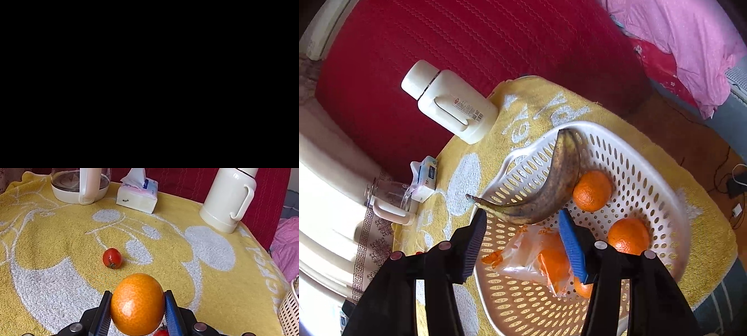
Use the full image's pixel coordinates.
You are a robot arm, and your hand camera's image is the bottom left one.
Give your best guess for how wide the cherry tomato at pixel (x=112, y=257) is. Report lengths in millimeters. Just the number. 28
